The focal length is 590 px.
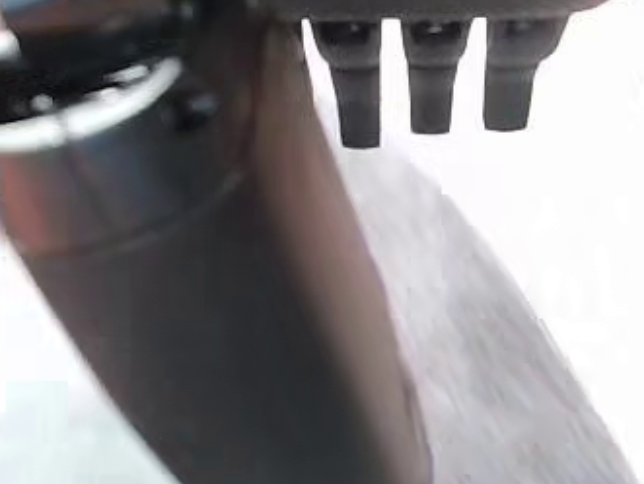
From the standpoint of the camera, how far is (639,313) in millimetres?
380

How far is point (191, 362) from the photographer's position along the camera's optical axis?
72mm

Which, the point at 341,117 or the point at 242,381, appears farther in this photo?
the point at 341,117

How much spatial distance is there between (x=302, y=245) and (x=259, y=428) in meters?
0.029

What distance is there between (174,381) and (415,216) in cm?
47.2

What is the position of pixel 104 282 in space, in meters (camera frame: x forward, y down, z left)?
(0.063, 0.004, 0.022)

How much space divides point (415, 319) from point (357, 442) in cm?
37.3

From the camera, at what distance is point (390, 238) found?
0.532 m

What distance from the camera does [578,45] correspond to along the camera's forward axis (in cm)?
55.9

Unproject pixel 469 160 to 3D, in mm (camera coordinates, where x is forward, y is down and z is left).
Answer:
(542, -78, -140)

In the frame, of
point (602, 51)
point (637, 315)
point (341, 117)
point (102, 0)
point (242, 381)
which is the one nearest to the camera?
point (102, 0)

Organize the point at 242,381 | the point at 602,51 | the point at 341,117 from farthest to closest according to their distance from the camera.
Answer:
the point at 602,51
the point at 341,117
the point at 242,381

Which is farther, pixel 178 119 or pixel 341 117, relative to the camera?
pixel 341 117

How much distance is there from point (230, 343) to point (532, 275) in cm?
40.5

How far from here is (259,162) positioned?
6.6cm

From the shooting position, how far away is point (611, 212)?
433mm

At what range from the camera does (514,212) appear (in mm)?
480

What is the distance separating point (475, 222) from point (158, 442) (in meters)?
0.437

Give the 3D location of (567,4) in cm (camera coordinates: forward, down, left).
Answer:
(6.8, -3.0, -3.0)

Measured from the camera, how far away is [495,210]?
0.491 m

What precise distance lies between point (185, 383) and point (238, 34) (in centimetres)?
4.2

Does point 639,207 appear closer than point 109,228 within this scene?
No

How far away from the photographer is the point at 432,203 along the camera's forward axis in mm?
534
